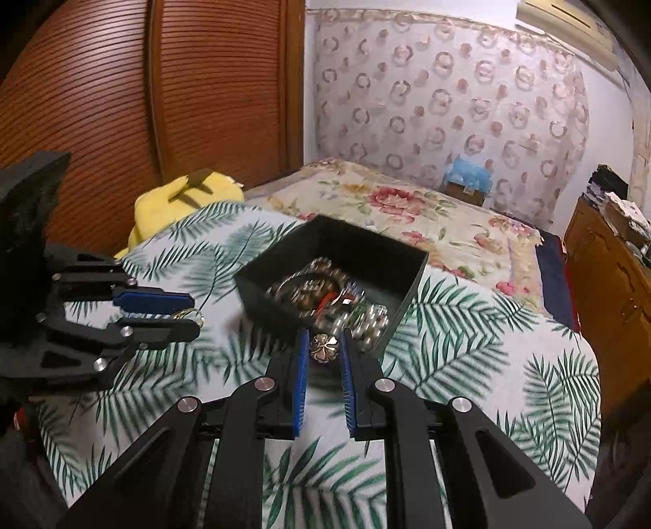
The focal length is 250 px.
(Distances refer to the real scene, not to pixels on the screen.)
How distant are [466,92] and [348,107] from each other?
1.001 m

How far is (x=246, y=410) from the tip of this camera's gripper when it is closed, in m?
0.068

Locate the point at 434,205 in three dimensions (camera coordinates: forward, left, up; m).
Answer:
(1.093, -0.531, 0.332)

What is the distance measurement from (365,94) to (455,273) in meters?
1.747

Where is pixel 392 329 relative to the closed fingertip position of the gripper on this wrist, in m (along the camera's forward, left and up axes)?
(0.056, -0.052, -0.005)

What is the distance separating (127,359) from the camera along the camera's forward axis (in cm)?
10.1

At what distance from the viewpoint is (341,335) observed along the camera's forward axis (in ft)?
0.386

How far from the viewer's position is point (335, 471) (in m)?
0.133

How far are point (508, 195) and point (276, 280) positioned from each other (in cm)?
203.9

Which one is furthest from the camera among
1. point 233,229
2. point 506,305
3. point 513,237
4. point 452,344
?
point 513,237

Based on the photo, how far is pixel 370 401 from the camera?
0.075 meters

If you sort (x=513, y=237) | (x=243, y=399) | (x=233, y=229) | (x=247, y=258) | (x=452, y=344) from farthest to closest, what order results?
(x=513, y=237)
(x=233, y=229)
(x=247, y=258)
(x=452, y=344)
(x=243, y=399)

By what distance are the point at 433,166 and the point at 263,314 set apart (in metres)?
2.024

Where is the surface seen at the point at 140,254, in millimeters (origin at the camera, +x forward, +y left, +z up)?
(319, 292, 32)

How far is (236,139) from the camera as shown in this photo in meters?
0.969

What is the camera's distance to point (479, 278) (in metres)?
0.702

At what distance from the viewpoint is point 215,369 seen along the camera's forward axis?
192 mm

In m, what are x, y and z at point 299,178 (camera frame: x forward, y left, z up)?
(1.172, 0.122, 0.473)

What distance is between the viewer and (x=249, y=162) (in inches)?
43.26

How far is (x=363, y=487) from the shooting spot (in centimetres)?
12.3

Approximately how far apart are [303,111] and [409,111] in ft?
3.103

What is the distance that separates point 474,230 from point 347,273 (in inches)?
37.05

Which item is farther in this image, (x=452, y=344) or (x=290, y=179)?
(x=290, y=179)

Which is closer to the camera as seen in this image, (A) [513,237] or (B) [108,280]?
(B) [108,280]

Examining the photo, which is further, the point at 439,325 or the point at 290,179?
the point at 290,179

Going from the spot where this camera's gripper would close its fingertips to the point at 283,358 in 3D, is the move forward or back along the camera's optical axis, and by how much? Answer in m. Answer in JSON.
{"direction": "back", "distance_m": 0.031}

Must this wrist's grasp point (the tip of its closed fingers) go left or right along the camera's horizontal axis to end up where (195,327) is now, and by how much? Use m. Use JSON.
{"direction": "left", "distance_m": 0.084}
